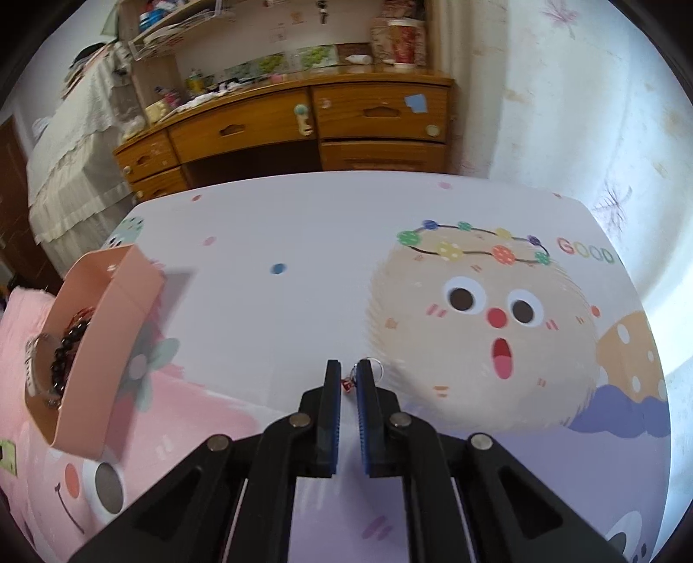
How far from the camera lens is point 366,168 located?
0.665 meters

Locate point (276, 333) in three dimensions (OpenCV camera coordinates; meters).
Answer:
(-0.044, 0.021, 0.158)

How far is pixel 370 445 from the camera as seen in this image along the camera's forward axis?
0.069 metres

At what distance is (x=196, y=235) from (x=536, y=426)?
314 mm

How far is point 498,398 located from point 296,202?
0.228 meters

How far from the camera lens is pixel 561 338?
132 mm

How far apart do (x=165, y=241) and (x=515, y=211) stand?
36.2 cm

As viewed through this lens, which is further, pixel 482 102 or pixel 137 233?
pixel 482 102

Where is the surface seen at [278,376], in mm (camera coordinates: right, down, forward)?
(-39, 44, 141)

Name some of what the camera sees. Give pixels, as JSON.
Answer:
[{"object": "thin silver ring", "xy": [378, 368]}, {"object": "box", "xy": [108, 329]}]

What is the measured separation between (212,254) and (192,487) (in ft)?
0.652

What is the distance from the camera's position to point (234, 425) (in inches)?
4.91

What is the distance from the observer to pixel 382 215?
0.703 ft

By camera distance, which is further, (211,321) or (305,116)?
(305,116)

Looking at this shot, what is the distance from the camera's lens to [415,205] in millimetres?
219

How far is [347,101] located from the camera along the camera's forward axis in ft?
1.676

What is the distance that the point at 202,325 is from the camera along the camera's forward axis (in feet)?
0.545

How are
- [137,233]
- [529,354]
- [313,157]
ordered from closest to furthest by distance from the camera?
[529,354] < [137,233] < [313,157]
